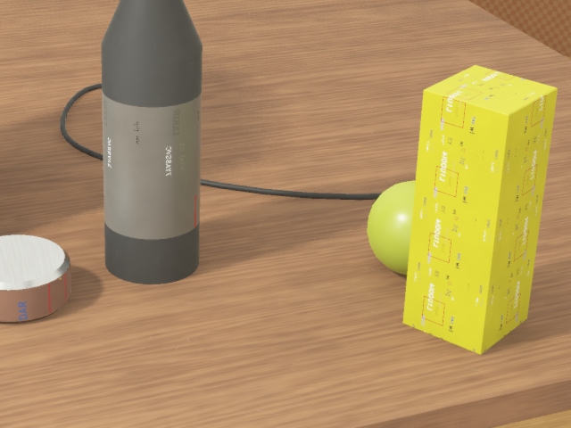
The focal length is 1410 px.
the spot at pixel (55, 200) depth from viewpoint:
1241 millimeters
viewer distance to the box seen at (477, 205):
992 millimeters
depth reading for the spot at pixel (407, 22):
1727 millimeters
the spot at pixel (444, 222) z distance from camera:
1015 millimeters
